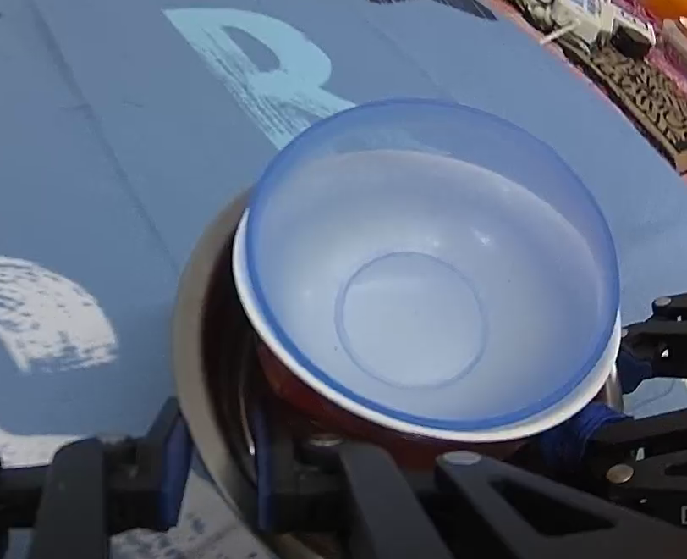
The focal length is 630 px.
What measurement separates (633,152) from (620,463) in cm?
42.1

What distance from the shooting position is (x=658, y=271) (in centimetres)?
40.1

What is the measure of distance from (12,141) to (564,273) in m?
0.279

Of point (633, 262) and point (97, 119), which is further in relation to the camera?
point (633, 262)

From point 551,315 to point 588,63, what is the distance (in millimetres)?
774

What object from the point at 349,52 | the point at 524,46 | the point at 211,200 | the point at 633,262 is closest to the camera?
the point at 211,200

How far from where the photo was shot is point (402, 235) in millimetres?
174

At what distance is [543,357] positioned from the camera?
0.161 meters

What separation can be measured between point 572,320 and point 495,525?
3.85 inches

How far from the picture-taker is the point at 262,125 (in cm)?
36.6

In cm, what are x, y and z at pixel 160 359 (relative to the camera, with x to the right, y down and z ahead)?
(-7.4, 3.3, 24.8)

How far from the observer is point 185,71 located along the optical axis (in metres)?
0.379

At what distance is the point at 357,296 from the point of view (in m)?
0.165

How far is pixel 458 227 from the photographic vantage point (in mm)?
177

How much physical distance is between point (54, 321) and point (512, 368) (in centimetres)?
18.2

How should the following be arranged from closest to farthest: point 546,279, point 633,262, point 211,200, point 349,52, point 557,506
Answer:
point 557,506, point 546,279, point 211,200, point 633,262, point 349,52

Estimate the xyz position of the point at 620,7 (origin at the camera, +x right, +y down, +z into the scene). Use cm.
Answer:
(51.9, -47.9, 99.2)

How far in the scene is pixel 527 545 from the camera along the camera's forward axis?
7.1 centimetres

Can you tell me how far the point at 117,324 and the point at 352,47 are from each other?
1.002 feet

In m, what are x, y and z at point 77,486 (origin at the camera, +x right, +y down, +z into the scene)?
(-0.039, 0.031, 0.084)

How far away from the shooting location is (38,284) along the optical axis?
0.251m

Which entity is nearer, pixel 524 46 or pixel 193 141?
pixel 193 141
